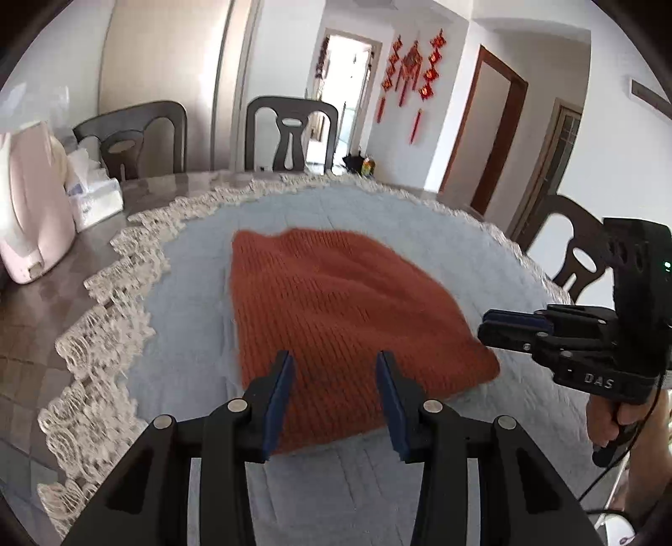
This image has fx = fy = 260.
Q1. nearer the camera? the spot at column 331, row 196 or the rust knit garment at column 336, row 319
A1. rust knit garment at column 336, row 319

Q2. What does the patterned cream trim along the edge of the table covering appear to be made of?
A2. It appears to be made of lace.

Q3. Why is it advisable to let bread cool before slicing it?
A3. Cooling allows the crumb to set, so the loaf slices cleanly without becoming gummy.

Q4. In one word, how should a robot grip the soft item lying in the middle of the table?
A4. Gently

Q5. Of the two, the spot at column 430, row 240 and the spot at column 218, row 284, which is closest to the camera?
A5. spot at column 218, row 284

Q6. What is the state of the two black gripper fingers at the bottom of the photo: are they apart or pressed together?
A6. Apart

